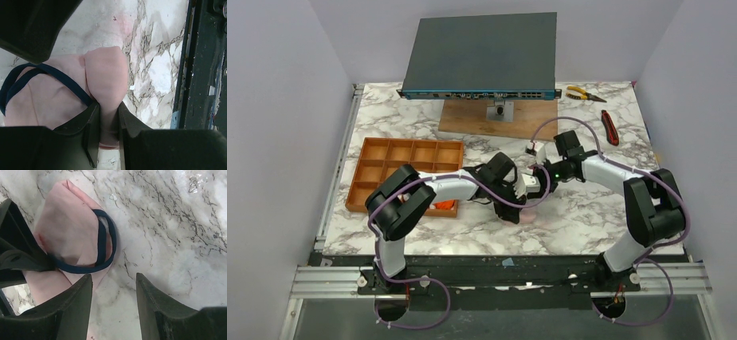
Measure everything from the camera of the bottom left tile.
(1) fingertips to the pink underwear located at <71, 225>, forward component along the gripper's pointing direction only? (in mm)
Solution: 54
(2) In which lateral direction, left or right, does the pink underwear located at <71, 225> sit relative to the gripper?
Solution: left
